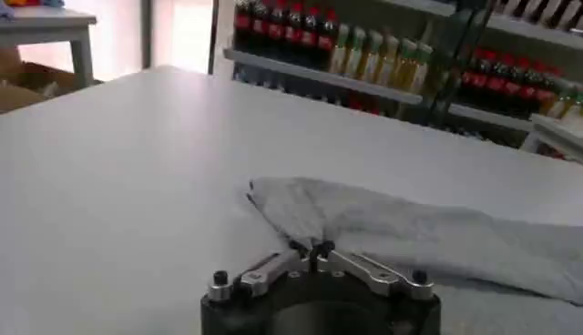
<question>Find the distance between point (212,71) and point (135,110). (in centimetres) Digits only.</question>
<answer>94</answer>
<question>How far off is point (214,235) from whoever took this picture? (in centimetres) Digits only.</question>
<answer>22</answer>
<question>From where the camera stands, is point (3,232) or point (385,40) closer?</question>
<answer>point (3,232)</answer>
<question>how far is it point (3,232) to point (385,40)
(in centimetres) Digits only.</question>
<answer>136</answer>
